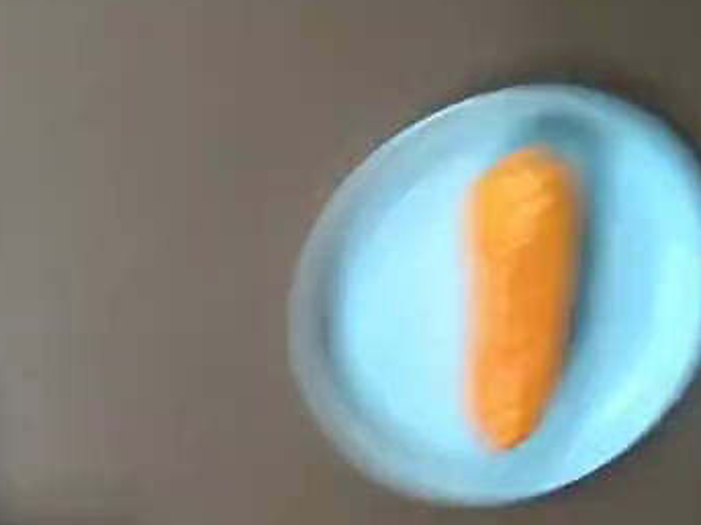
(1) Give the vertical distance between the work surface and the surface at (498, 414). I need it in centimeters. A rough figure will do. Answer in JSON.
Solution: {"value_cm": 3}
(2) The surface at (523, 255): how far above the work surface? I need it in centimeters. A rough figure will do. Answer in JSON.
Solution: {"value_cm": 4}
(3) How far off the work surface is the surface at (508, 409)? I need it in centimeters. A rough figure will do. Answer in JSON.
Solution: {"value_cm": 3}
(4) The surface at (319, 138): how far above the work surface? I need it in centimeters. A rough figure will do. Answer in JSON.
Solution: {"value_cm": 0}
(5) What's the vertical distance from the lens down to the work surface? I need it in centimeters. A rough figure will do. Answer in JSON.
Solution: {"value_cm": 35}
